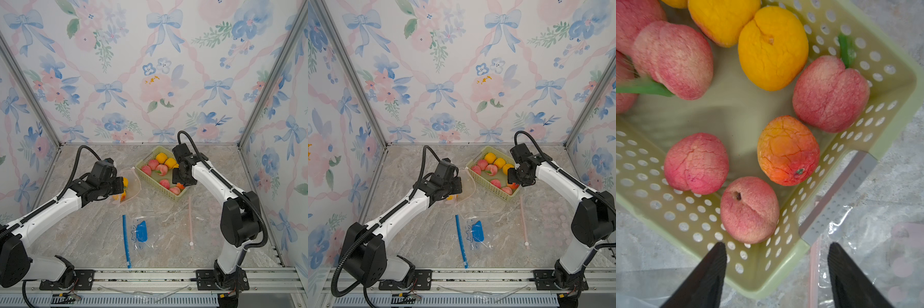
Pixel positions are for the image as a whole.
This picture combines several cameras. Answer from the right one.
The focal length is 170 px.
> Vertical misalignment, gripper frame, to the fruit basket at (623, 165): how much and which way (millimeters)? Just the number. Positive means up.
+8
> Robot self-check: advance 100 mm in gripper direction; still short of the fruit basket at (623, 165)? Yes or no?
No
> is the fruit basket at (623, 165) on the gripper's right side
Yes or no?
No
